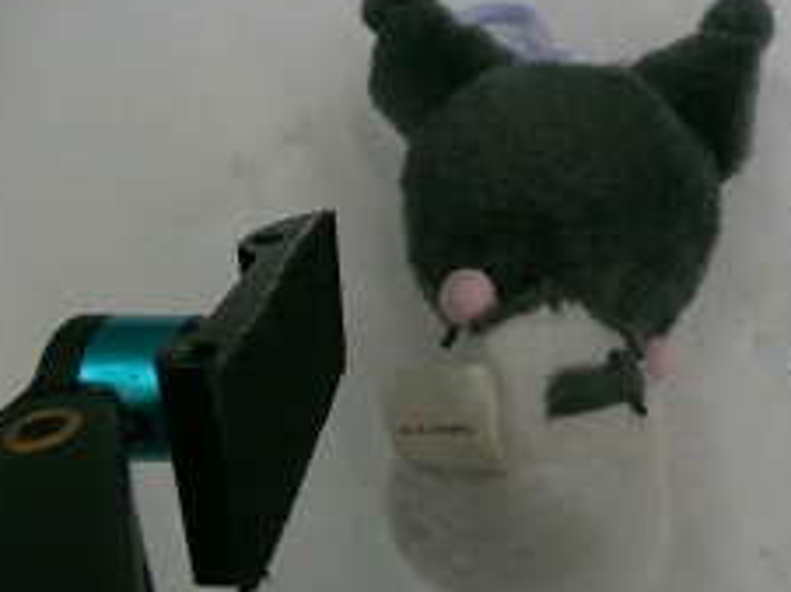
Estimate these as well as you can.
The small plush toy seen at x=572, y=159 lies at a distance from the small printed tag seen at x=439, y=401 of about 4.7 cm.
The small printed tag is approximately 1.6 cm in width.
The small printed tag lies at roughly 11.0 cm from the camera.
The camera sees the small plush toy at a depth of 13.0 cm.
